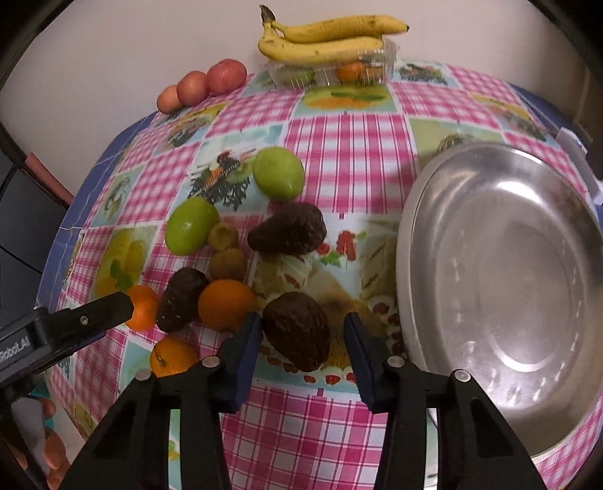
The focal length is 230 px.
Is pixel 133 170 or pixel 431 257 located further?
pixel 133 170

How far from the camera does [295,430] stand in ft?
0.367

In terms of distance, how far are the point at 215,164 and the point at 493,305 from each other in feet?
0.942

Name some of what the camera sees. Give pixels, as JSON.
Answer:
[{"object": "steel bowl", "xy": [501, 279]}]

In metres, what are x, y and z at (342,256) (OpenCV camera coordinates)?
(0.028, -0.002, 0.153)

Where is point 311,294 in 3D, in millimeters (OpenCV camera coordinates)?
(7, 23, 148)

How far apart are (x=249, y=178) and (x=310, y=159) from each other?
0.198 ft

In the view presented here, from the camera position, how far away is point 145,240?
0.216 m

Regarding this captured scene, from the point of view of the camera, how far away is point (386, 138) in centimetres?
18.2

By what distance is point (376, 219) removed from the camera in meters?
0.158

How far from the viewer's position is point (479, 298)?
0.116 metres

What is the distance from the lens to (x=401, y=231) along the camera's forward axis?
115 mm

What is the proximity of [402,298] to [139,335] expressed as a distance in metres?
0.213

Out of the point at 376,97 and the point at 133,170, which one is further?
the point at 133,170

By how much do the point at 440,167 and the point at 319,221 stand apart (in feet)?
0.306

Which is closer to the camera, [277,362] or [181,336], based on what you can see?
[277,362]

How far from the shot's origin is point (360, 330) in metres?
0.098

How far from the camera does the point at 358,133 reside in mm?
192
